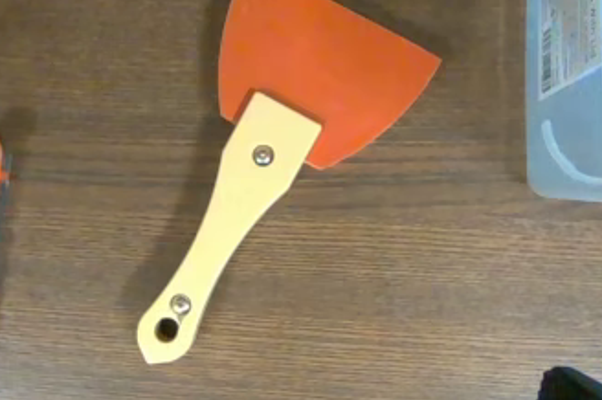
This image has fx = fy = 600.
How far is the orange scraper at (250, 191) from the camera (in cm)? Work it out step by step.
True size ≈ 17.8 cm
Edges: (161, 363), (345, 10)
Apparent size = √((345 − 161)² + (363 − 10)²) = 398 px
Depth = focal length × true size / apparent size = 600 × 17.8 / 398 = 26.8 cm
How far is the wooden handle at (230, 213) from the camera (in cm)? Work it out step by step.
True size ≈ 12.7 cm
Edges: (150, 361), (288, 109)
Apparent size = √((288 − 150)² + (361 − 109)²) = 287 px
Depth = focal length × true size / apparent size = 600 × 12.7 / 287 = 26.6 cm
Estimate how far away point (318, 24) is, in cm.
27.0
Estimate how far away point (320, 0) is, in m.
0.271
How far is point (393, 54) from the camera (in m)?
0.267
